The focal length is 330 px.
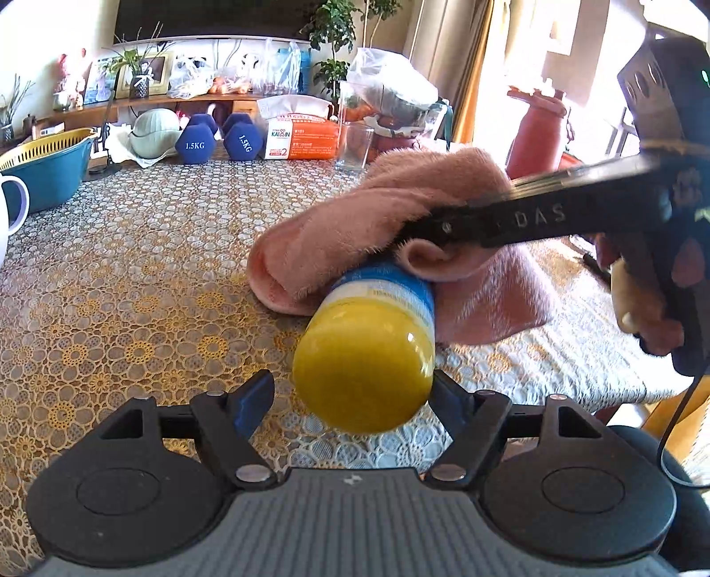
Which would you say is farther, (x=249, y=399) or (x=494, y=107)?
(x=494, y=107)

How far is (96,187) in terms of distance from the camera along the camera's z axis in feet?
1.098

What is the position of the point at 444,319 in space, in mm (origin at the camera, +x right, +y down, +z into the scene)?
(51, 13, 176)

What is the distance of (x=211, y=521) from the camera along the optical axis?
0.044 m

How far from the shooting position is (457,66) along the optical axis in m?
1.363

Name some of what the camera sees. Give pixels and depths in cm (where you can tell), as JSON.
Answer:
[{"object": "fluffy pink cloth", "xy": [355, 213], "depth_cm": 16.6}, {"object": "container", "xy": [364, 355], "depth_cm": 10.9}, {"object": "lace-covered table", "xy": [133, 275]}]

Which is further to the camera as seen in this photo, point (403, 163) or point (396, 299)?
point (403, 163)

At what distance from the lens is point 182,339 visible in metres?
0.185

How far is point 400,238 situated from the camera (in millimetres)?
168

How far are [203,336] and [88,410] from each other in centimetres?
8.7

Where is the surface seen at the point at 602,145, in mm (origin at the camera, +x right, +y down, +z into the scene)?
(2056, -1230, 1920)

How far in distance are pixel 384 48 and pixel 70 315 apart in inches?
77.02

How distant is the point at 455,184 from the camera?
6.11 inches

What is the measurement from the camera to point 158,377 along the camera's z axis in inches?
6.28

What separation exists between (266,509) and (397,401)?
0.070 metres

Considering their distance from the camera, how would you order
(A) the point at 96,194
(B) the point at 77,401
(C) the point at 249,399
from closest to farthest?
(C) the point at 249,399, (B) the point at 77,401, (A) the point at 96,194

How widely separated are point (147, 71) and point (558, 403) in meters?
2.018

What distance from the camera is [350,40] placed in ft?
4.457
